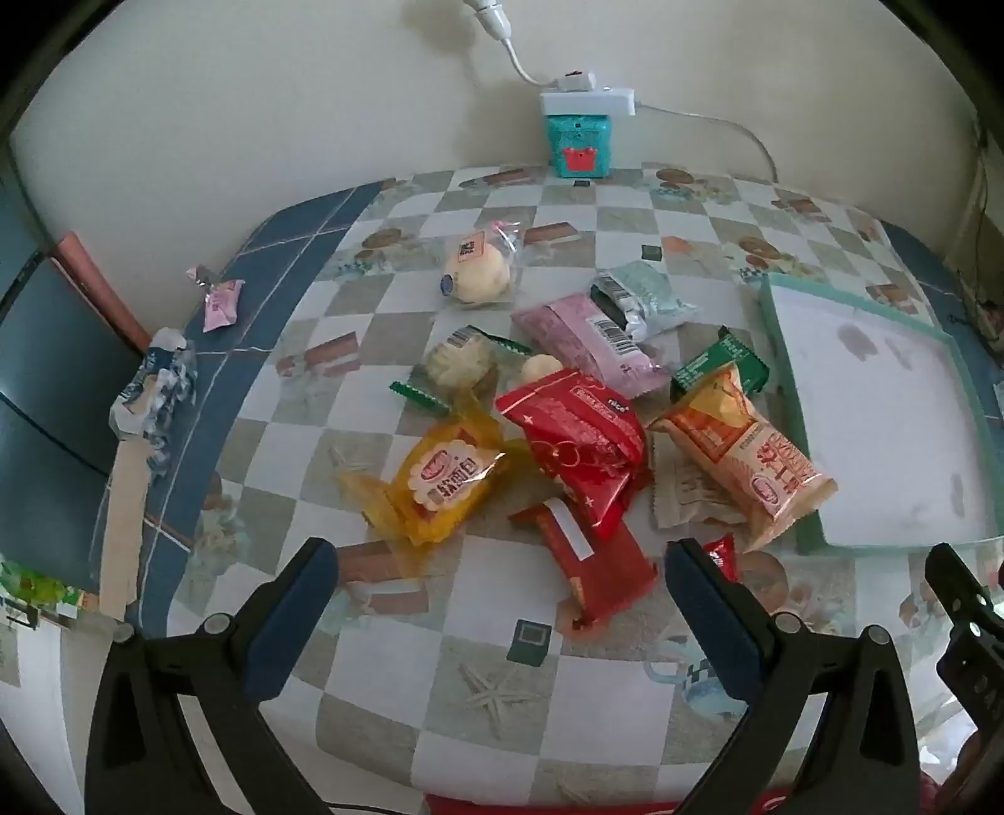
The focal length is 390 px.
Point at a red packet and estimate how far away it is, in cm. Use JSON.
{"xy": [583, 434], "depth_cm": 18.6}
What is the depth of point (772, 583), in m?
0.177
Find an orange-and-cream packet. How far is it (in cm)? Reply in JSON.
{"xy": [716, 425], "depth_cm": 17.2}
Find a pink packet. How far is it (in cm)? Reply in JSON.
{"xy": [570, 326], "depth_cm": 24.8}
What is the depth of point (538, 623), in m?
0.194
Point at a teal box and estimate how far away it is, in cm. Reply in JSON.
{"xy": [580, 140], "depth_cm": 36.6}
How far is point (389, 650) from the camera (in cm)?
19.6
